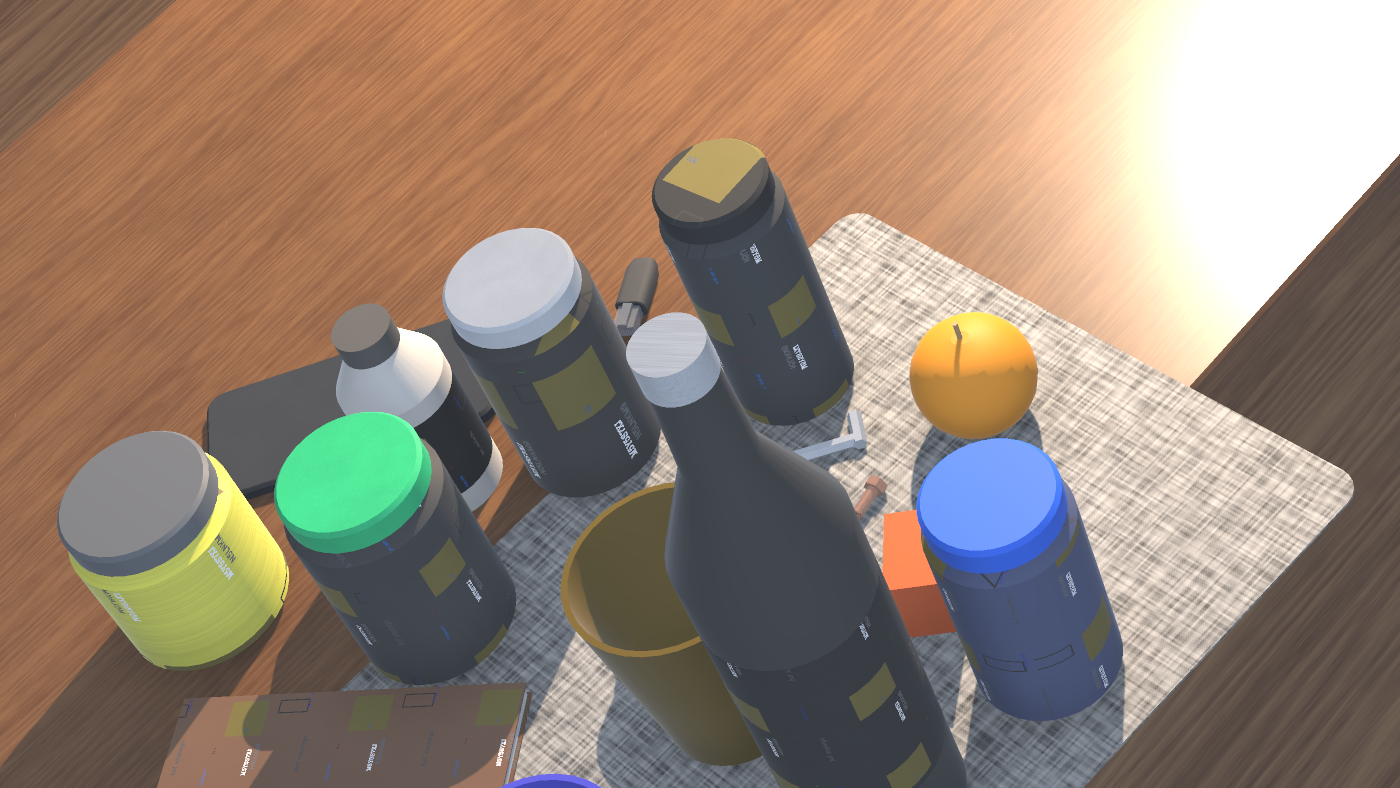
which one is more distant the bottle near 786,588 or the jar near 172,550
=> The jar is further.
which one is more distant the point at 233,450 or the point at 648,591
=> The point at 233,450 is further.
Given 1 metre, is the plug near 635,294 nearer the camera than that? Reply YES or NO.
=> NO.
